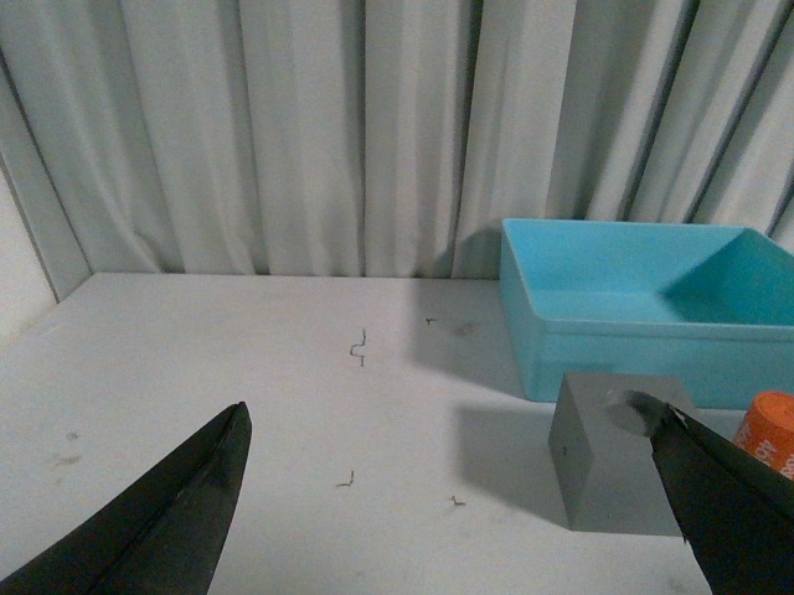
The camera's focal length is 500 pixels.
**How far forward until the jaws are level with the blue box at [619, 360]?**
Approximately 28.0 centimeters.

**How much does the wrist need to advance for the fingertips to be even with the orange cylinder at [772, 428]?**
Approximately 18.3 centimeters.

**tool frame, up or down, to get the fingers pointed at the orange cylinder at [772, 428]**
Down.

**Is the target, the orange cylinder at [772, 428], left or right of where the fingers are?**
Right.

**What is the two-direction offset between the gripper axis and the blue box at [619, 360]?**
19.1 centimeters right, then 19.4 centimeters down.

